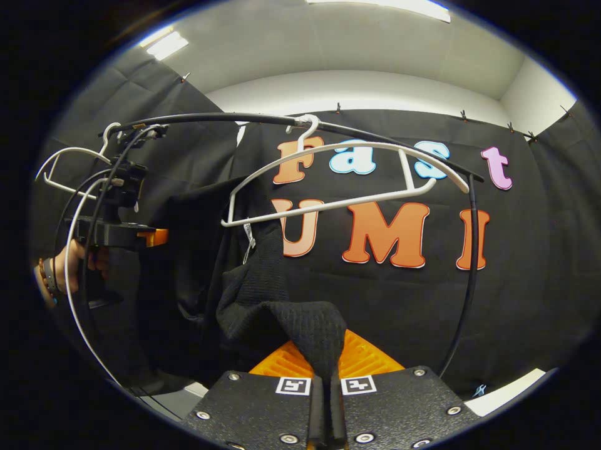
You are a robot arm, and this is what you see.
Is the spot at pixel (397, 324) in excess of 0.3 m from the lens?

yes

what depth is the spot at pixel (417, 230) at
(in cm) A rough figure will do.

69

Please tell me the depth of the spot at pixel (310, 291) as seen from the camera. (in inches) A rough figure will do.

33

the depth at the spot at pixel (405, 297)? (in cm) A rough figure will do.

65

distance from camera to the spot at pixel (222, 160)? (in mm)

1137

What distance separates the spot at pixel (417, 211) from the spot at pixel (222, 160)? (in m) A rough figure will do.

1.13

